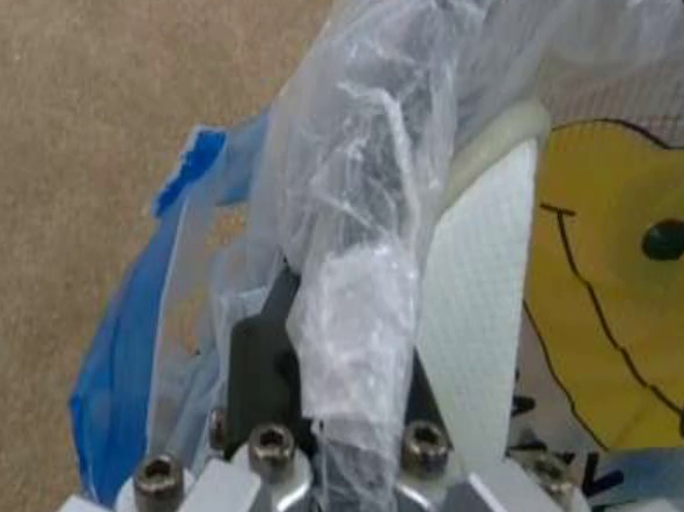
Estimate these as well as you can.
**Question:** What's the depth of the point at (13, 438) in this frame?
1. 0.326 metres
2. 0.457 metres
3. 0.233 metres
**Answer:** 1.

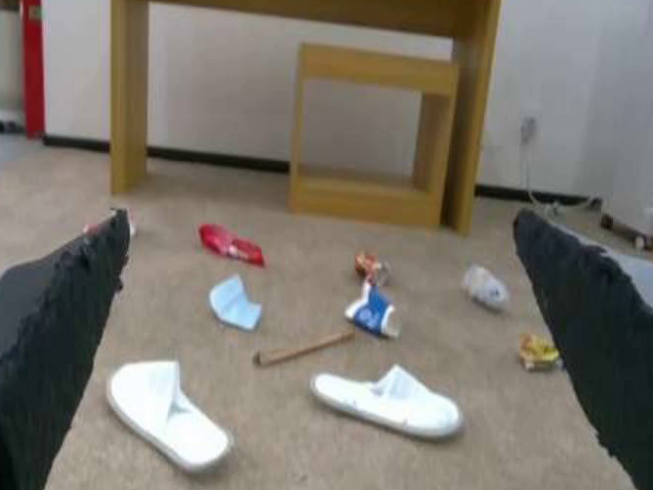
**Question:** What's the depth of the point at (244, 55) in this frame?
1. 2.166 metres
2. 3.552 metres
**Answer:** 1.

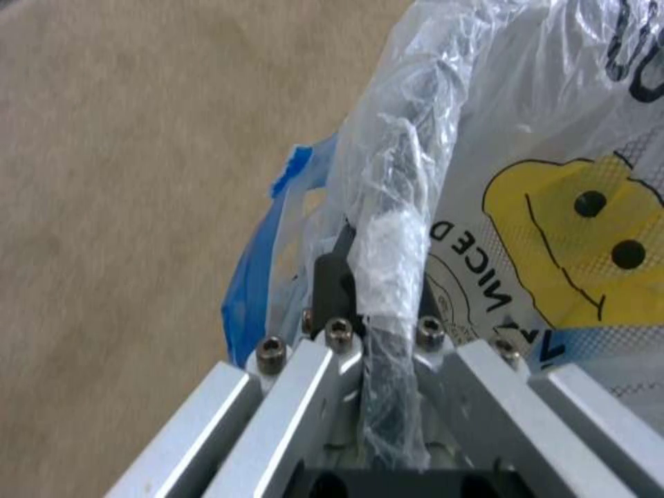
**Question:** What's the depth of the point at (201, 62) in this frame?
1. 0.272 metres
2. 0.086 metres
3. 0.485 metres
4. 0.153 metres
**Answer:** 3.

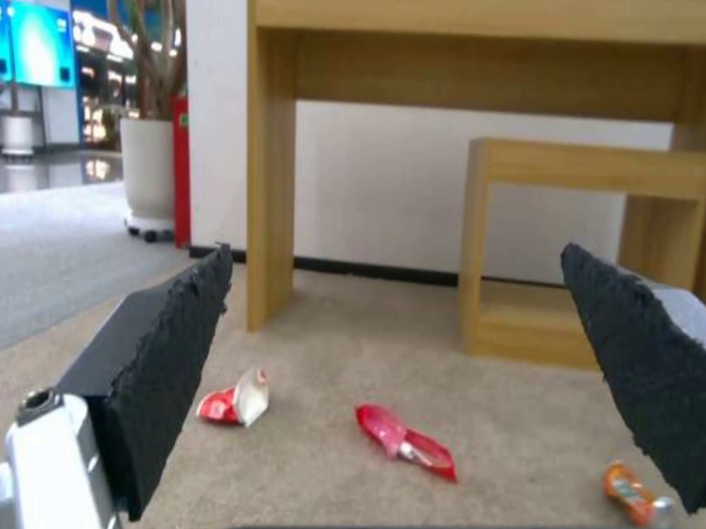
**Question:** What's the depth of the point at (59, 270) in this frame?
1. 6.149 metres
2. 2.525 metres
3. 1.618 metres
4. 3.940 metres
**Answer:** 3.

